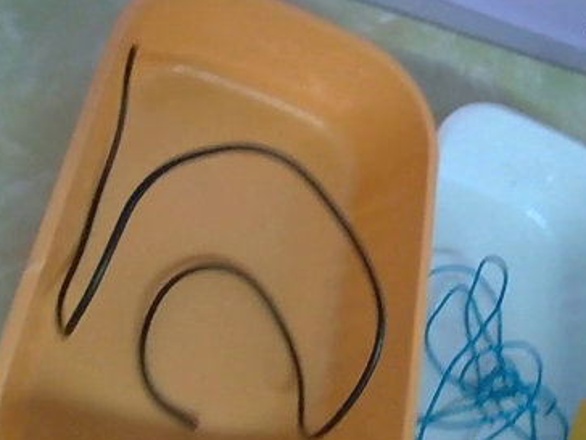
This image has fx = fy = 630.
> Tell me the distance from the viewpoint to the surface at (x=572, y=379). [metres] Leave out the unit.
0.390
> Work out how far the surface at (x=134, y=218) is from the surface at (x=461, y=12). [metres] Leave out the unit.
0.311
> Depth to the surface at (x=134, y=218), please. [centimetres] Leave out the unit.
30.0
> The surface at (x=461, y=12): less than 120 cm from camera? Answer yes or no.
Yes
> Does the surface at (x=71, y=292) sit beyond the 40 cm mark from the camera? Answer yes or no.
No
